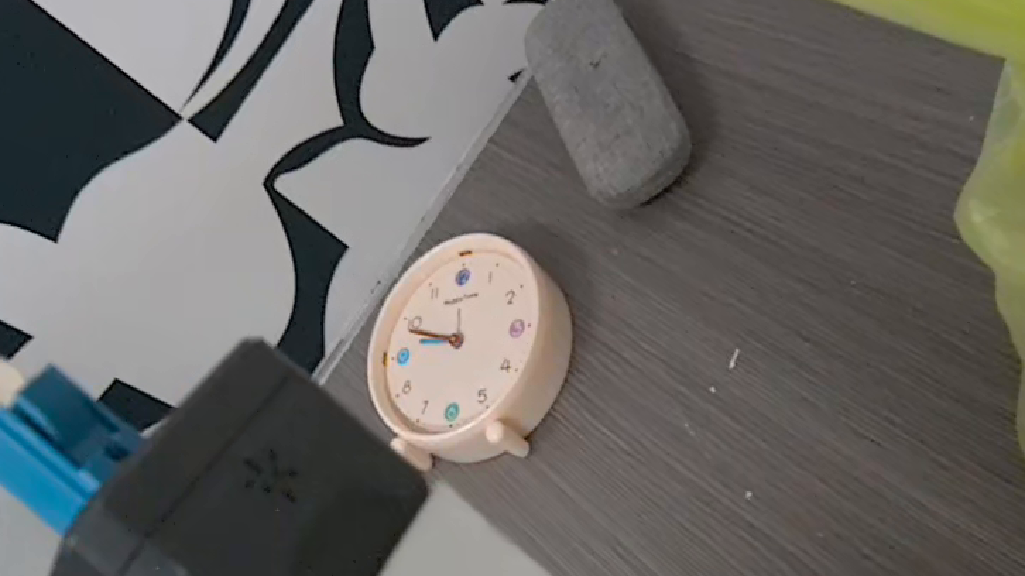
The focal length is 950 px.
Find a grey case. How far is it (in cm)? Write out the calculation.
Pixel: (607, 115)
Edges: (553, 124), (657, 68)
Size in the image = sqrt((657 - 553)^2 + (124 - 68)^2) = 118 px
Physical size: about 6.4 cm
Depth = focal length * physical size / size in the image = 950 * 6.4 / 118 = 51.5 cm
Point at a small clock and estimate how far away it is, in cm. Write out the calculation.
Pixel: (472, 357)
Edges: (470, 233), (470, 463)
Size in the image = 463 - 233 = 230 px
Physical size: about 13.2 cm
Depth = focal length * physical size / size in the image = 950 * 13.2 / 230 = 54.5 cm
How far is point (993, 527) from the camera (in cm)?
38.1
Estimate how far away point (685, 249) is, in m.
0.516
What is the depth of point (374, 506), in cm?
9.5
